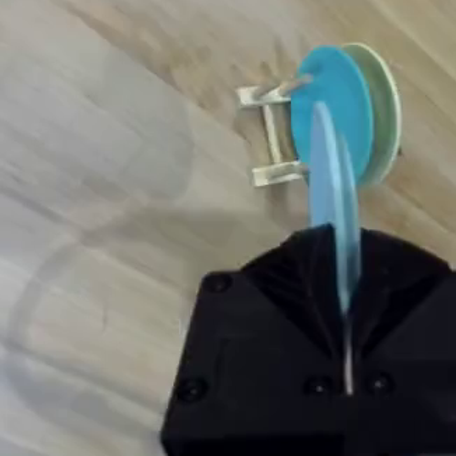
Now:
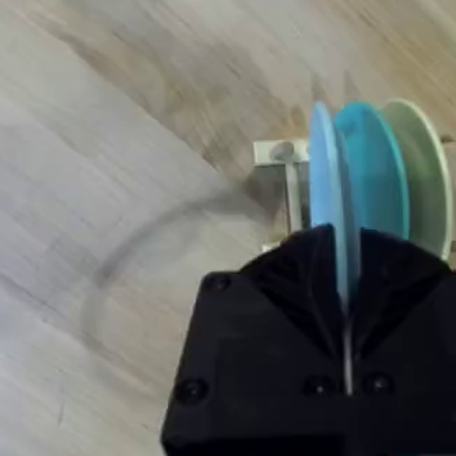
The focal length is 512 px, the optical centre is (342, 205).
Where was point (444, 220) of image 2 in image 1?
[394, 117]
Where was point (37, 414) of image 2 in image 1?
[86, 321]
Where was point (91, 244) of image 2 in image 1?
[116, 178]
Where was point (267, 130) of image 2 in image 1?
[244, 79]
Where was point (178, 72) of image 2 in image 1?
[170, 37]
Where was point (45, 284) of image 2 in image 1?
[82, 214]
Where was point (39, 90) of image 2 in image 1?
[60, 56]
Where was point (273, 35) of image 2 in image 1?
[240, 6]
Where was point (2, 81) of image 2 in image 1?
[28, 50]
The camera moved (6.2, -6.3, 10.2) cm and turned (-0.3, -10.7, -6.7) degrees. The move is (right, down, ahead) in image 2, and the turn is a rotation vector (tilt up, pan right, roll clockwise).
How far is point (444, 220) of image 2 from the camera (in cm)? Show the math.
In image 1: (394, 117)
Lens distortion: small
Without the rotation = (394, 117) rotated by (0.3, 10.7, 6.7) degrees = (504, 123)
Parallax in y = 123 - 220 = -97 px
Pixels from centre = 123 - 205 = -82 px
Depth = (focal length * move down - pixels from centre * move ahead) / parallax = (512 * (-6.3) - (-82) * 10.2) / (-97) = (-3225.6 - (-836.4)) / (-97) = -2389.2 / (-97) = 24.6 cm
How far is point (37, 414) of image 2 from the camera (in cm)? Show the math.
In image 1: (86, 321)
Lens distortion: small
Without the rotation = (86, 321) rotated by (0.3, 10.7, 6.7) degrees = (186, 287)
Parallax in x = 186 - 37 = 149 px
Pixels from centre = 186 - 342 = -156 px
Depth = (focal length * move right - pixels from centre * move ahead) / parallax = (512 * 6.2 - (-156) * 10.2) / 149 = (3174.4 - (-1591.2)) / 149 = 4765.6 / 149 = 32.0 cm
